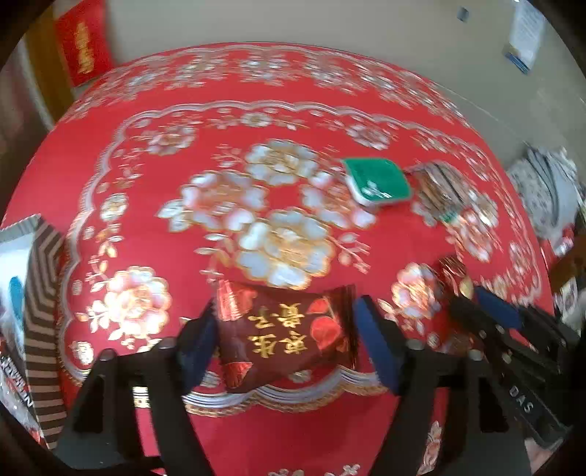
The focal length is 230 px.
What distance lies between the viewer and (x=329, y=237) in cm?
15.3

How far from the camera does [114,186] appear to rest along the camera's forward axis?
146mm

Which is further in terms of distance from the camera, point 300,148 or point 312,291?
point 300,148

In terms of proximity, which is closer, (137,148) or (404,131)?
(137,148)

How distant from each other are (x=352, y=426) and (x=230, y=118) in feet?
0.90

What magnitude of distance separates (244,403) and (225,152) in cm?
18.4

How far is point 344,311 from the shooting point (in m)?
0.11

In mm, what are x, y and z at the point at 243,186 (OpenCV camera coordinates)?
(-35, -41, 161)

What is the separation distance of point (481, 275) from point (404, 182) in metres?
0.12

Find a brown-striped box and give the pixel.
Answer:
(44, 311)

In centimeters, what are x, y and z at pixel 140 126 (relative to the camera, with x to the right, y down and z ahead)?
(-16.3, -12.5, 18.1)

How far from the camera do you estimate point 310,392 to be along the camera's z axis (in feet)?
0.35

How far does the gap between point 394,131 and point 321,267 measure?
0.667 ft

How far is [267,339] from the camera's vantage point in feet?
0.30

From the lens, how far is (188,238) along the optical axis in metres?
0.14

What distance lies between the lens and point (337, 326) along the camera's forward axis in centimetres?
10.3

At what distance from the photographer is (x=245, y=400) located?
0.10 m

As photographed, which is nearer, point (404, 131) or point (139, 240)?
point (139, 240)
